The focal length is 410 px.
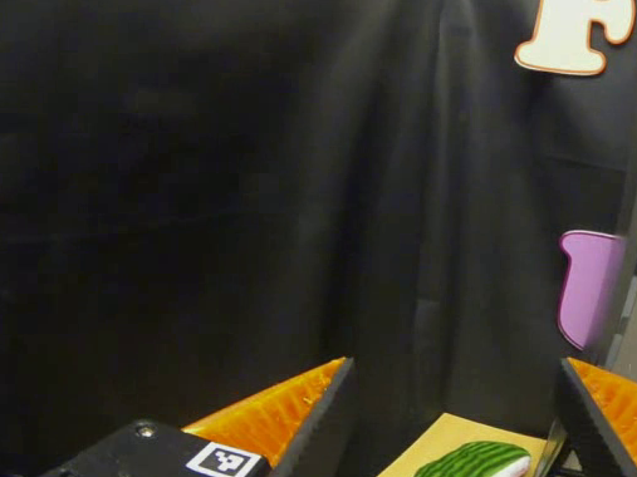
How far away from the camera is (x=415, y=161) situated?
683mm

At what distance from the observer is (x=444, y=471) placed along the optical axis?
1.848ft

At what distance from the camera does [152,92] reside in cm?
33.7

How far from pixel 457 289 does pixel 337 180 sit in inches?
15.08

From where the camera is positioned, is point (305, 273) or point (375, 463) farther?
point (375, 463)

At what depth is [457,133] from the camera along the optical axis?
0.690 metres

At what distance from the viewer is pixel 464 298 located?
758 mm

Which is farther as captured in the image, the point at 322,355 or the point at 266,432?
the point at 322,355

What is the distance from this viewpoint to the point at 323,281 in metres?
0.574

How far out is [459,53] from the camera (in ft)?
2.165

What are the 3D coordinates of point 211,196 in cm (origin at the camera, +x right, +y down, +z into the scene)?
(-11.7, -4.7, 42.1)

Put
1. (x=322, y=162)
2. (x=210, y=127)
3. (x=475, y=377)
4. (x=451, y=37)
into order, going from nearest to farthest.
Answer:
(x=210, y=127) < (x=322, y=162) < (x=451, y=37) < (x=475, y=377)

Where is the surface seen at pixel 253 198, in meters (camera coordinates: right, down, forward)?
(-0.078, -0.049, 0.465)

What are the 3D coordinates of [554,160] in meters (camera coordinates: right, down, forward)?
(0.407, -0.153, 0.597)

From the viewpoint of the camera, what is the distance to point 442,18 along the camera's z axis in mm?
658

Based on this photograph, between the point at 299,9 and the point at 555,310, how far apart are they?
2.356 ft

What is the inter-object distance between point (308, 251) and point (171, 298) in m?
0.209

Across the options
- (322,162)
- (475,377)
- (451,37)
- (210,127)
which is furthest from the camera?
(475,377)

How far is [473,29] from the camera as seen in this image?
25.10 inches

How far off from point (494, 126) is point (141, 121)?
0.590 m

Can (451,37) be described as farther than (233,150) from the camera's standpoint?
Yes

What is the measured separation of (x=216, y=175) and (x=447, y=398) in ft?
2.499

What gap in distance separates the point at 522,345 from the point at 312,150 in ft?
1.930
